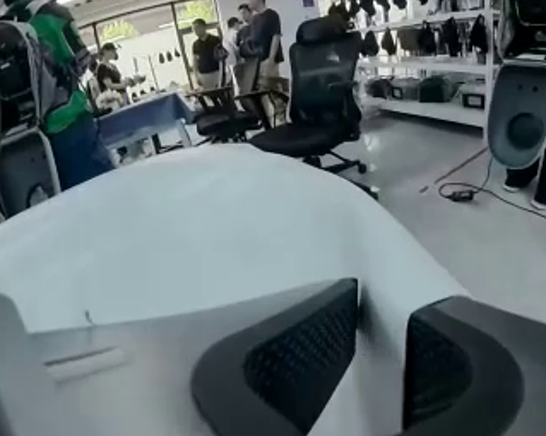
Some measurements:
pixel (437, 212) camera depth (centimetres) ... 114
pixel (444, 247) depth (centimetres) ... 97
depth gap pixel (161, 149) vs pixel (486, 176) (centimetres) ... 241
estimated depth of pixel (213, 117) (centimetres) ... 225
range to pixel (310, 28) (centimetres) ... 140
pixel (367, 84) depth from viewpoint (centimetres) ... 268
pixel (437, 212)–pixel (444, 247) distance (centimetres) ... 25
